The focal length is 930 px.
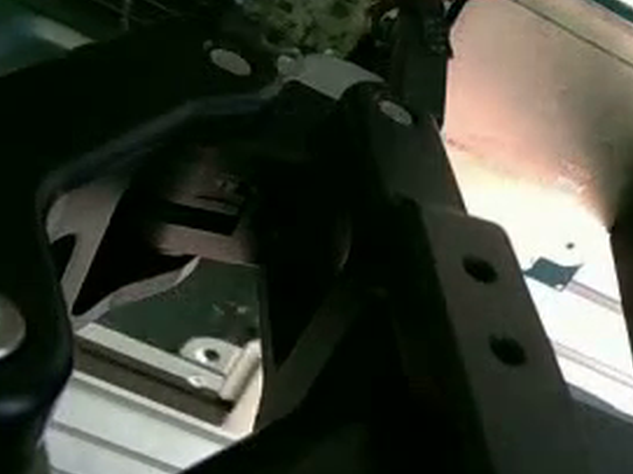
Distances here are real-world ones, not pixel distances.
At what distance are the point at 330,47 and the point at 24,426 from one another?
0.321 metres

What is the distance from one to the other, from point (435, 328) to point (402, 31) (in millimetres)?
67

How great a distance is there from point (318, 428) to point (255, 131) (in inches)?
1.67

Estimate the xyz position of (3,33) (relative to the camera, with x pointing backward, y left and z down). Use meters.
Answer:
(-0.374, 0.118, -0.078)

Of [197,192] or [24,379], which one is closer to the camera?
[24,379]

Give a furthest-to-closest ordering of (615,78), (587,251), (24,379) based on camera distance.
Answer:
1. (587,251)
2. (615,78)
3. (24,379)

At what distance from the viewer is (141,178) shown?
0.107m

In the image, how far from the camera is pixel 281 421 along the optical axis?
0.257ft

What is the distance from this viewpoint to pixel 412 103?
11.5 centimetres

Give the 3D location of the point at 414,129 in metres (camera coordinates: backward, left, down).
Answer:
(-0.110, -0.012, -0.013)

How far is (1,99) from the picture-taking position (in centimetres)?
9.2

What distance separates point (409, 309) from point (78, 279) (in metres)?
0.036

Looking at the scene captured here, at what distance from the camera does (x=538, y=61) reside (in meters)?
0.139

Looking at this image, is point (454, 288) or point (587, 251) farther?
point (587, 251)

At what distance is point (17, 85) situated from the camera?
0.094 meters

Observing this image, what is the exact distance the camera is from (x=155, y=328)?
0.283m

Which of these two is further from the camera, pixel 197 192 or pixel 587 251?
pixel 587 251

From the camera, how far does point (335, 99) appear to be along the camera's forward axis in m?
0.119

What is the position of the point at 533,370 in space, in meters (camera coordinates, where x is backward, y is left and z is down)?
(-0.078, -0.019, 0.011)

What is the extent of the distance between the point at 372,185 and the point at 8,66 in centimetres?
29.6

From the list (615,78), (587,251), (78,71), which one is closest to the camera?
(78,71)

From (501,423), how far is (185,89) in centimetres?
5.2

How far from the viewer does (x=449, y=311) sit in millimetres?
80
